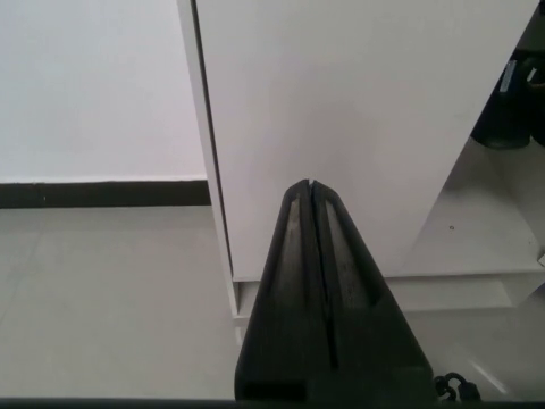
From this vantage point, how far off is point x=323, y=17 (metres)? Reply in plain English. The range from the camera to point x=323, y=17 is 0.229 metres.
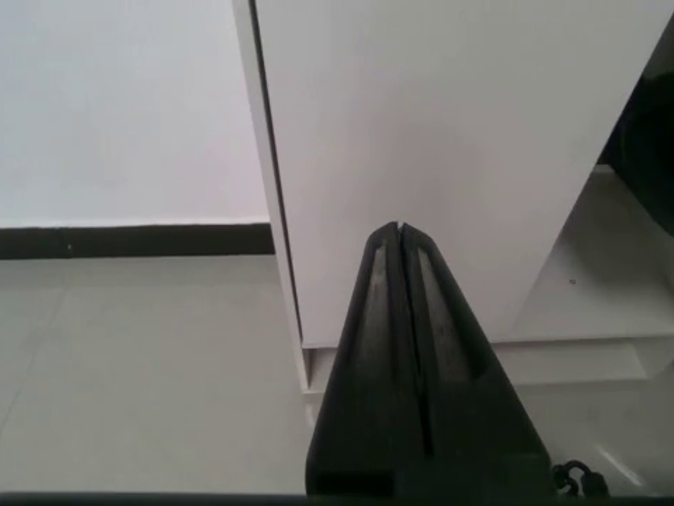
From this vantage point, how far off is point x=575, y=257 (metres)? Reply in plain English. The range from the camera to point x=575, y=257 is 0.526 metres.
